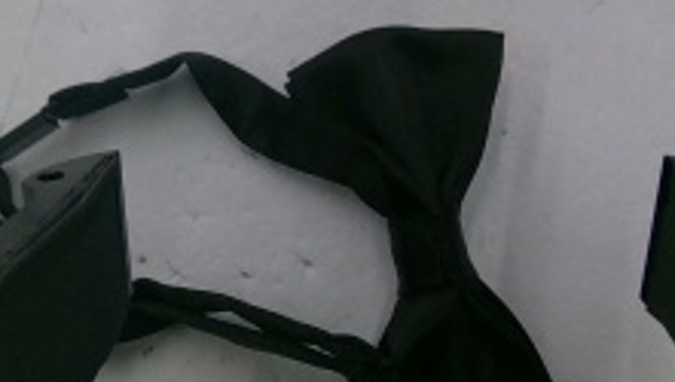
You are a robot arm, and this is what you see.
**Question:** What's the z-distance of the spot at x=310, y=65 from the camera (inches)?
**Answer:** 6 in, roughly.

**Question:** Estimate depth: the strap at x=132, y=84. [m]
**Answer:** 0.16 m from the camera.

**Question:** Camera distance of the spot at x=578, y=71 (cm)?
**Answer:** Close to 15 cm.

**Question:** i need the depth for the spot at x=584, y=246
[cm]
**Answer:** Roughly 14 cm.

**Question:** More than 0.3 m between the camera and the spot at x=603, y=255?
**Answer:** no

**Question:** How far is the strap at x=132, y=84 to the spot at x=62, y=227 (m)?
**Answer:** roughly 0.08 m

